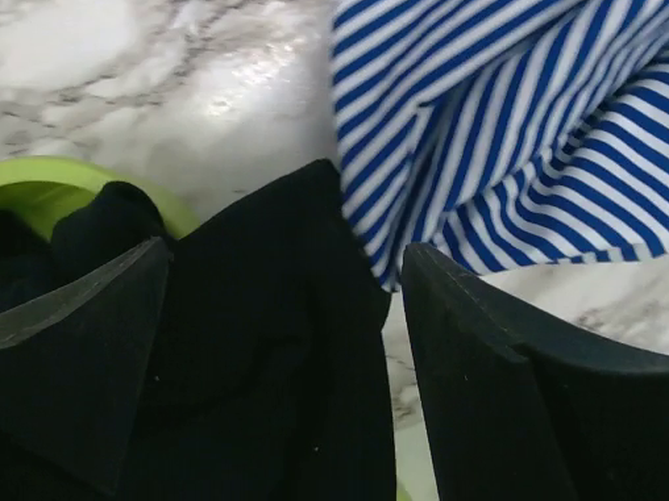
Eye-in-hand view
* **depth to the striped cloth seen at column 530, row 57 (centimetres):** 20.6
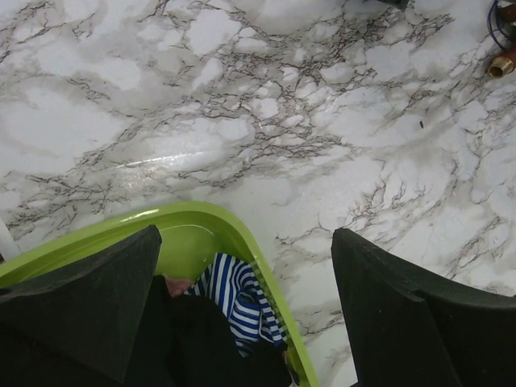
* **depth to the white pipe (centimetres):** 31.3
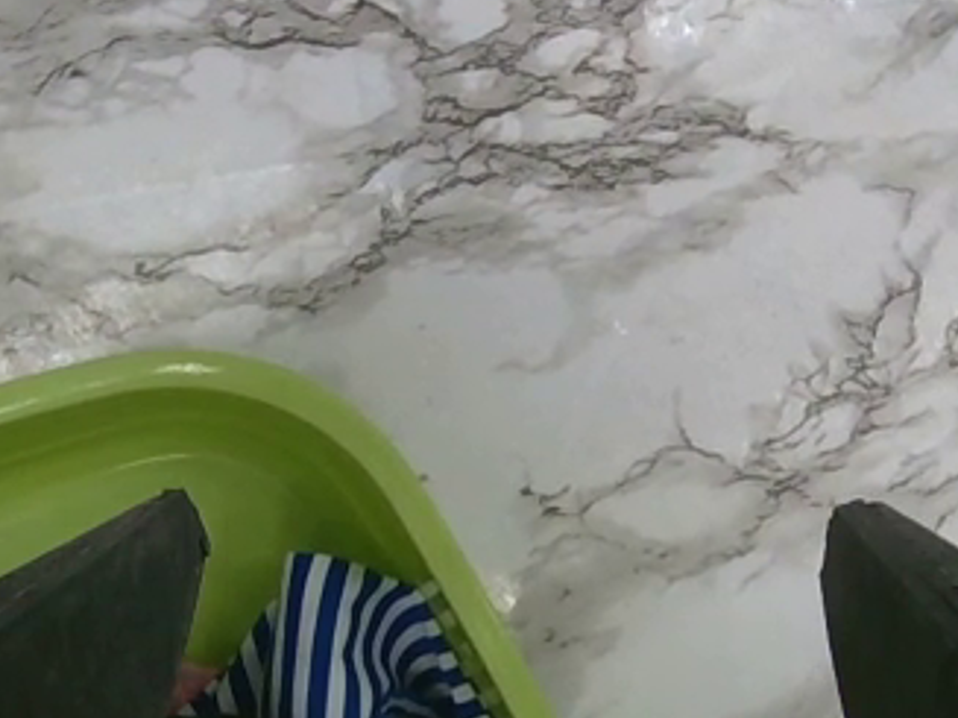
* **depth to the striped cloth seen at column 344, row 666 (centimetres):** 29.7
